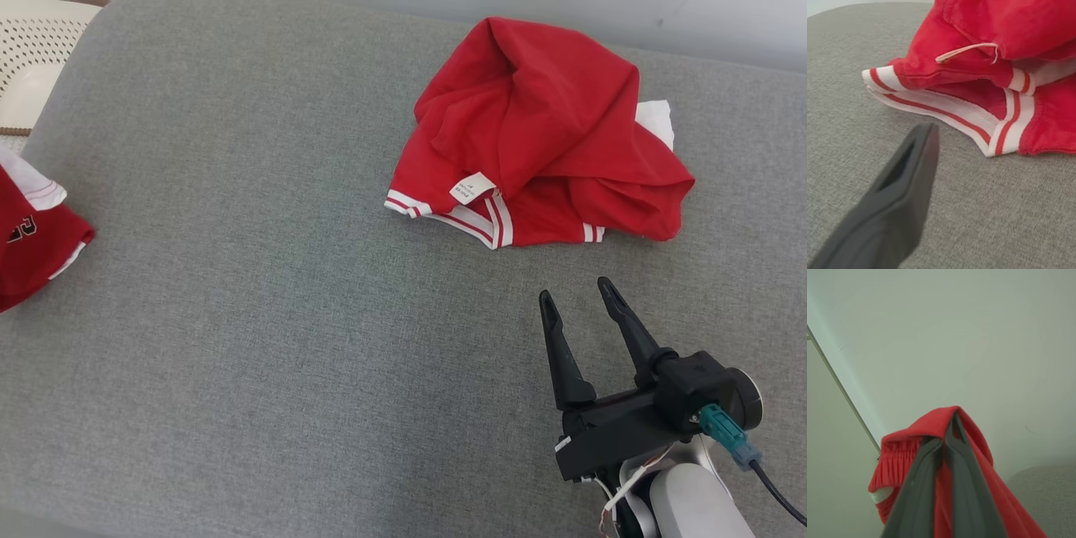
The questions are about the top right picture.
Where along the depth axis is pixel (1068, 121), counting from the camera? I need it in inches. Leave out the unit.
8

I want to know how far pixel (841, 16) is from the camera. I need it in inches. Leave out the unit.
20

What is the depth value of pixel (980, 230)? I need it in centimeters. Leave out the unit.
17

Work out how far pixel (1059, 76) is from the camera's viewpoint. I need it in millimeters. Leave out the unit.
217

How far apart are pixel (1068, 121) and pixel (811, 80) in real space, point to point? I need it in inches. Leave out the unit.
9

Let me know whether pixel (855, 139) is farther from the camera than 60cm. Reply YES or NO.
NO.

